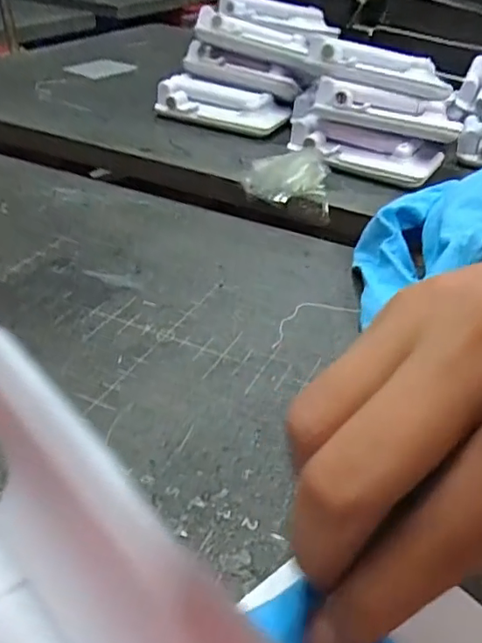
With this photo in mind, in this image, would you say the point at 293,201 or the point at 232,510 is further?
the point at 293,201

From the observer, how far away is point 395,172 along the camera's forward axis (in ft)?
1.27

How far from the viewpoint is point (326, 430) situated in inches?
4.74

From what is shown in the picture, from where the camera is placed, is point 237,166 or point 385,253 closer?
point 385,253

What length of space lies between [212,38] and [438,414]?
0.46 m

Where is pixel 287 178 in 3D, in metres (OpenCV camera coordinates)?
(0.031, -0.093, 0.370)

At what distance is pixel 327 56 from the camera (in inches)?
16.49

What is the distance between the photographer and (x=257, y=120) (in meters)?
0.46

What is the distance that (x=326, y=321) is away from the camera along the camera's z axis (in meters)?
0.27

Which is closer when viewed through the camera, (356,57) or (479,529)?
(479,529)

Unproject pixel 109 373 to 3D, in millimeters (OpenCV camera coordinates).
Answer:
(-54, 22, 230)

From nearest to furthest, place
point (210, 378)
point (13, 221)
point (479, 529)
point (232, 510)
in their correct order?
1. point (479, 529)
2. point (232, 510)
3. point (210, 378)
4. point (13, 221)

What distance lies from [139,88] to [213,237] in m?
0.30

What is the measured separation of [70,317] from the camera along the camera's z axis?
262 mm

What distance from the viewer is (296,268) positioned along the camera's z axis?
30.3 cm

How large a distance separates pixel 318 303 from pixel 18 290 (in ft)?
0.48

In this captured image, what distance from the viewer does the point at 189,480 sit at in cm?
18.5

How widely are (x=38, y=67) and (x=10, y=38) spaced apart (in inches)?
5.05

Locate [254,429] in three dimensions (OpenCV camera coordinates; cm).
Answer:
(0.5, 4.2, 20.5)

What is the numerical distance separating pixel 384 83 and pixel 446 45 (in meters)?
0.20

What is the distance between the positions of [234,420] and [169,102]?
0.35 metres

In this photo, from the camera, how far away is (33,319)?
0.849 ft

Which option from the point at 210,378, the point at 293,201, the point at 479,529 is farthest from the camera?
the point at 293,201
